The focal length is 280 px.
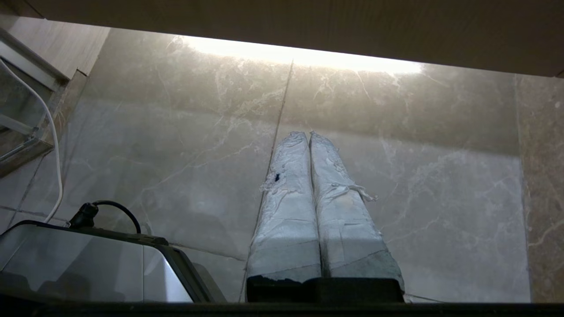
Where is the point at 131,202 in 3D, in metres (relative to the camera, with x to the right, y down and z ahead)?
(-0.353, 0.100, 0.661)

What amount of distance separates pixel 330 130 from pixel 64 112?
68.4 cm

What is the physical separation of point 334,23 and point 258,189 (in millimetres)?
373

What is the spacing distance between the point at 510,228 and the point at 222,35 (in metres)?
0.697

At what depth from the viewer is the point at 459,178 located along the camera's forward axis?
62.0 cm

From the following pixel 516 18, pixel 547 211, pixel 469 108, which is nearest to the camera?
pixel 516 18

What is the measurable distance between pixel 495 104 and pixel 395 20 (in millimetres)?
420

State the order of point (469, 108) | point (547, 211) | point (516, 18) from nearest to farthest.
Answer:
1. point (516, 18)
2. point (547, 211)
3. point (469, 108)

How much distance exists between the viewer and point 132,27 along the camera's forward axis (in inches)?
22.33

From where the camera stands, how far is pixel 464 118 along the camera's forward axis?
2.188 feet

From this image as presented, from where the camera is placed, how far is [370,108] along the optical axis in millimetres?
694

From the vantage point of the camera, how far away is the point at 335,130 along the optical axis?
2.235 feet

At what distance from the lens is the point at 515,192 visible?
1.973 ft

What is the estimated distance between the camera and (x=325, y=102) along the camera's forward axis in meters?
0.709

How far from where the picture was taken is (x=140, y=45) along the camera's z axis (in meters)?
0.809

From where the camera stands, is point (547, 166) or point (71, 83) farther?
point (71, 83)

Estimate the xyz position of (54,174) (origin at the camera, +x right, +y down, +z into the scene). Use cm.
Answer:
(-56.4, 3.6, 69.5)

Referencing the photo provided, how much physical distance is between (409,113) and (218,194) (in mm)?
491

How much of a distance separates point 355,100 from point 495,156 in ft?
1.099

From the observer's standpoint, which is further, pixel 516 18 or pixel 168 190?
pixel 168 190

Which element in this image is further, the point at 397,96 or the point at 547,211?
the point at 397,96

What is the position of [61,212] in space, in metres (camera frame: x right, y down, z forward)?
(-0.520, 0.126, 0.662)

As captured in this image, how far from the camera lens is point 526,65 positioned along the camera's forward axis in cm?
45.8
